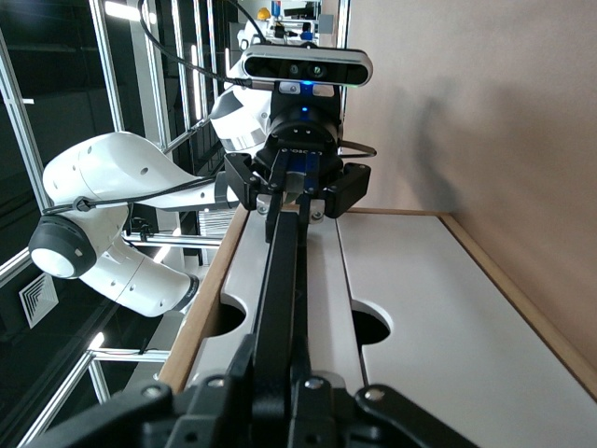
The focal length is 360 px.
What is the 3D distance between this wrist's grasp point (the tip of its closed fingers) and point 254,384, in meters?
0.036

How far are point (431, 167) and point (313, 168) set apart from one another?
0.604 ft

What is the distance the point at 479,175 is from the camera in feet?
0.957

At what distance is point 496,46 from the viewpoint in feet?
0.899

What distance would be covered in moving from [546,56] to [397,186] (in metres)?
0.329

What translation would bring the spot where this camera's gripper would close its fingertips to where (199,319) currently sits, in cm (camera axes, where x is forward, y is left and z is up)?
(3.1, 4.4, 0.9)

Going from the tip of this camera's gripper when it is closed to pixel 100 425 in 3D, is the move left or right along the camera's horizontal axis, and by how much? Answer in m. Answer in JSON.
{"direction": "left", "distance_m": 0.043}

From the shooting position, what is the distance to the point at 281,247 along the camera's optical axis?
0.202 metres

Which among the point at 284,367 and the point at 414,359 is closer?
the point at 284,367

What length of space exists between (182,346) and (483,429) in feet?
0.444

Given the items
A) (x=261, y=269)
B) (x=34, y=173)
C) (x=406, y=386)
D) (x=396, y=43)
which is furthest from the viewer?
(x=34, y=173)

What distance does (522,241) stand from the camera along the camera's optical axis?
0.761 feet

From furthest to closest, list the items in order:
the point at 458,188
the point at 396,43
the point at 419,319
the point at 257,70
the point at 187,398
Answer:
the point at 396,43, the point at 458,188, the point at 257,70, the point at 419,319, the point at 187,398

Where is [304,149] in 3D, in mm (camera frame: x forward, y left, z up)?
(307, -3, 64)

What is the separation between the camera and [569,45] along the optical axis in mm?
198

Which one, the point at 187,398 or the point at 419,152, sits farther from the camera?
the point at 419,152

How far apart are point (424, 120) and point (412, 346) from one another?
0.329 m

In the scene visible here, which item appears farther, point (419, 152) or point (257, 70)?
point (419, 152)

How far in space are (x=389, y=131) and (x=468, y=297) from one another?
0.443m

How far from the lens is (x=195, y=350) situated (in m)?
0.175

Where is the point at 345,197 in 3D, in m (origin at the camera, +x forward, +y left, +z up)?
(0.280, -0.035, 0.022)

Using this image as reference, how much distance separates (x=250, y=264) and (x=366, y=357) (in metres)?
0.107

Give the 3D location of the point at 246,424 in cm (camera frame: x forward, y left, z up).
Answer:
(12.3, 1.9, -6.8)

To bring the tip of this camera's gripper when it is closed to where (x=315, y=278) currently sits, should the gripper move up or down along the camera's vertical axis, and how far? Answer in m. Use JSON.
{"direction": "up", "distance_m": 0.026}

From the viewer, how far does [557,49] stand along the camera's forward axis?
8.16 inches

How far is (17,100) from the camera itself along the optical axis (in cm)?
126.5

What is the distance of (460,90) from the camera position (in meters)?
0.335
